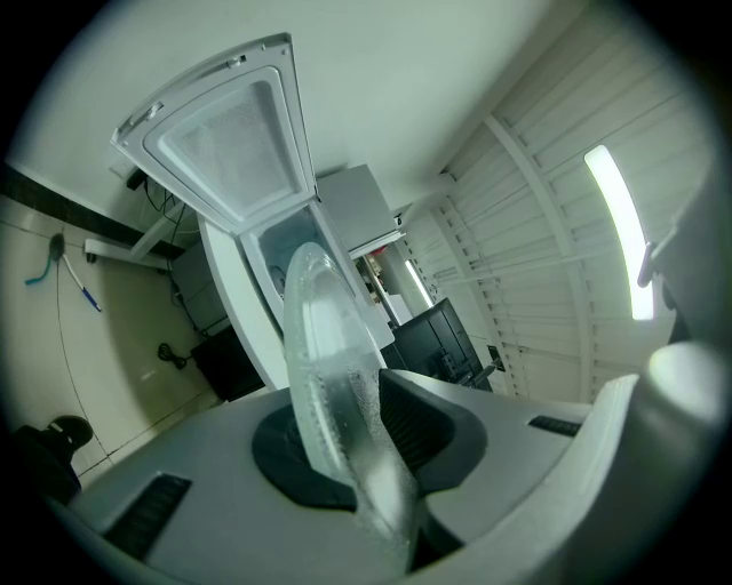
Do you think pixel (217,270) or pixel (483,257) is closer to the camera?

pixel (217,270)

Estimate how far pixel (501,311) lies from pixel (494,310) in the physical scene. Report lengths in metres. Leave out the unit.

0.13

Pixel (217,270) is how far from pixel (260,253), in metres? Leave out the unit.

0.17

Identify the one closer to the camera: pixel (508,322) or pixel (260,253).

pixel (260,253)

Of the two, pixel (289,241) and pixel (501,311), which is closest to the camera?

pixel (289,241)

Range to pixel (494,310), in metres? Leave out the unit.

2.39

